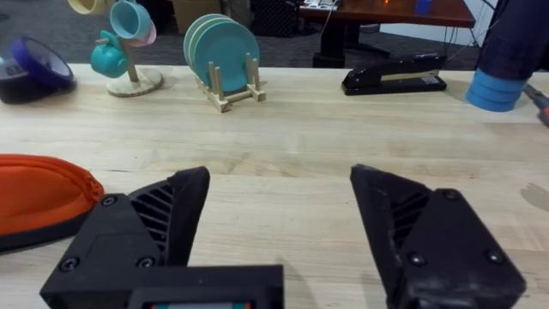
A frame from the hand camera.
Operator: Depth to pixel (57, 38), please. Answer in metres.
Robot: 3.180 metres
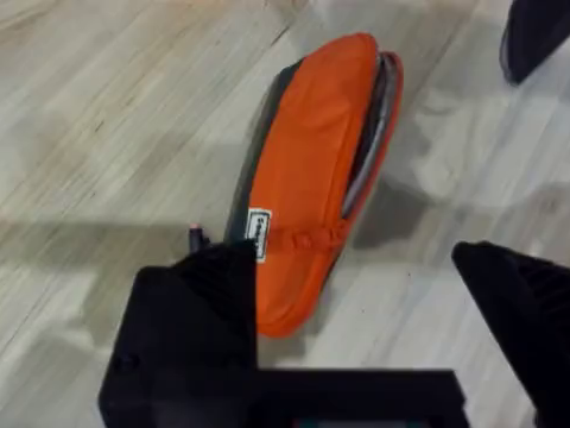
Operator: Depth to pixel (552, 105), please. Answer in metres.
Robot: 0.509 metres
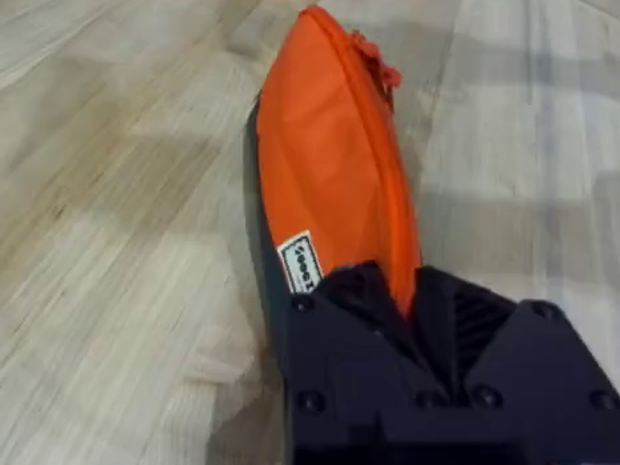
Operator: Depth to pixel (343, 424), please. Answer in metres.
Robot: 0.104 metres
